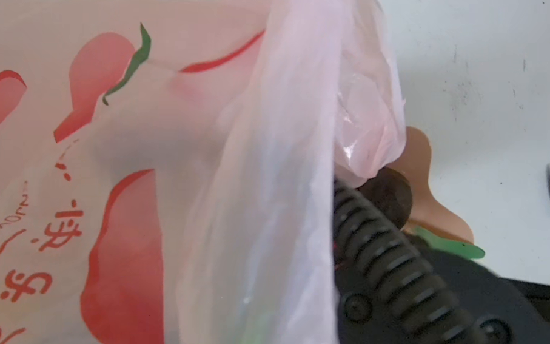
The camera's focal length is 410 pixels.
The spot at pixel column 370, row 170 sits 0.111 m from the camera.
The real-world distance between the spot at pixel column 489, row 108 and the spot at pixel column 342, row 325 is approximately 0.530 m.
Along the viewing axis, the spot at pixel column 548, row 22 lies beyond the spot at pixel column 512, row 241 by 0.129 m.
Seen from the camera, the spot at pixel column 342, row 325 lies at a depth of 0.088 m.
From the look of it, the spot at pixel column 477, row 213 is 0.501 m from the camera.
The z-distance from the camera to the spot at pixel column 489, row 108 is 0.550 m.
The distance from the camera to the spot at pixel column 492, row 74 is 0.566 m.
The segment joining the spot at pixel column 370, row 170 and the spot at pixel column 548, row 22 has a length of 0.666 m.
